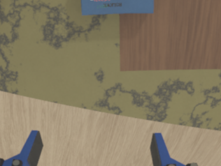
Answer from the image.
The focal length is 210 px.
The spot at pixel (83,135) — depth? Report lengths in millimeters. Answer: 1105
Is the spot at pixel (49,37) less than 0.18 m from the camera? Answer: no
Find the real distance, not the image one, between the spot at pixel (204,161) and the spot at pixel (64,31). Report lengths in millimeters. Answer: 1351
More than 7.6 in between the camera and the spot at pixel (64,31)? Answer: yes
